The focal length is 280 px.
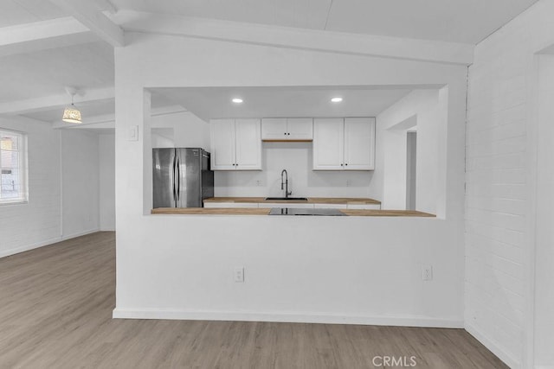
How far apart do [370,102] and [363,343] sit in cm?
280

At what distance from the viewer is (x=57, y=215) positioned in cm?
561

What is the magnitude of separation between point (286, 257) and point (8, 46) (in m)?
2.98

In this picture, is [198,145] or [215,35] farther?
[198,145]

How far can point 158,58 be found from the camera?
2.50m

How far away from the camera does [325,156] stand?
15.2 ft

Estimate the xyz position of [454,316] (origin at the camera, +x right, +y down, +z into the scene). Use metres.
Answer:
(1.50, 1.12, 2.40)

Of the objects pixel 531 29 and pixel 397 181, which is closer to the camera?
pixel 531 29

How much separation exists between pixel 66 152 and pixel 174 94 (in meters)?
4.12

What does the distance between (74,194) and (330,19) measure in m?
6.19

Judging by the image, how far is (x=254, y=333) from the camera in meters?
2.30

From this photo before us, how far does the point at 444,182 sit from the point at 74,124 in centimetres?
620

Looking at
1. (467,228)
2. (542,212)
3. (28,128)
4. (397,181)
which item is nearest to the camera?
(542,212)

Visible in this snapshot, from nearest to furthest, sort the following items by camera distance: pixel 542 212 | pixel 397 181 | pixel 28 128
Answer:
pixel 542 212 < pixel 397 181 < pixel 28 128

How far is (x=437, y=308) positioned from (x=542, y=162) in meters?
1.39

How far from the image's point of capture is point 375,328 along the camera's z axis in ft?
7.80

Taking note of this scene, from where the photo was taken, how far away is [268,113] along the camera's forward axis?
14.3 feet

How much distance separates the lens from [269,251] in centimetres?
252

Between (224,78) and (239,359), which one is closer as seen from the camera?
(239,359)

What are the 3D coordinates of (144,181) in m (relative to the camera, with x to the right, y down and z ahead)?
(-1.19, -0.02, 2.55)

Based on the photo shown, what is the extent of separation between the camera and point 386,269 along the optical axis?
246cm

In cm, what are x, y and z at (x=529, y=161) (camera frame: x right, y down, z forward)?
(159, -15, 179)

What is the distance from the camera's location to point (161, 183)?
4.35 metres
